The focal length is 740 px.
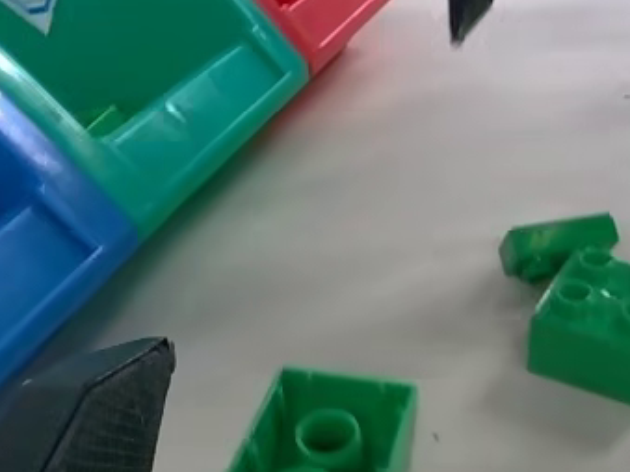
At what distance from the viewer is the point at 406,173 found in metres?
0.28

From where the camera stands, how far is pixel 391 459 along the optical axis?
13.3 centimetres

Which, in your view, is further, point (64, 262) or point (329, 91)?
point (329, 91)

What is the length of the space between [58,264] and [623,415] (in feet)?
0.47

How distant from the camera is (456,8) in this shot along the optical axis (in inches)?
10.77

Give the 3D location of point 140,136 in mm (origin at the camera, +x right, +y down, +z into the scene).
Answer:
(-51, -29, 223)

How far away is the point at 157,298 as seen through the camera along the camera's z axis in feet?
0.75

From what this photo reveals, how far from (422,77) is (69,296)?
0.726 feet

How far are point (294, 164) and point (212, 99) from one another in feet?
0.17

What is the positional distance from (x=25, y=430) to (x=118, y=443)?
1.2 centimetres

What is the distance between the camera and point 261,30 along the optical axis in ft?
0.94

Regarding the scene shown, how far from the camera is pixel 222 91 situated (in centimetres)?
25.7

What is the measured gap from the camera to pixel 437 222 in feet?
0.81

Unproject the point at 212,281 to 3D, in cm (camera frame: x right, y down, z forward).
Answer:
(-3.2, 1.5, 23.4)

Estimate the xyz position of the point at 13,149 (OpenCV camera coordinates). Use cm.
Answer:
(-7.4, -2.1, 19.1)

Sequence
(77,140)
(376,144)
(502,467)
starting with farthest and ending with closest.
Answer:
1. (376,144)
2. (77,140)
3. (502,467)

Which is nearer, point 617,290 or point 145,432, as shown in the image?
point 145,432

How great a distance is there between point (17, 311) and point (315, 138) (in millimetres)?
164

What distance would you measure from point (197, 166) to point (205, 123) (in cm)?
1.8

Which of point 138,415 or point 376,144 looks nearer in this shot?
point 138,415

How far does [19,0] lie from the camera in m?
0.32

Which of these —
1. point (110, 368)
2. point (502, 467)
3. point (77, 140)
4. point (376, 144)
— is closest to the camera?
point (110, 368)

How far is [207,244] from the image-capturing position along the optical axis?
0.25 metres
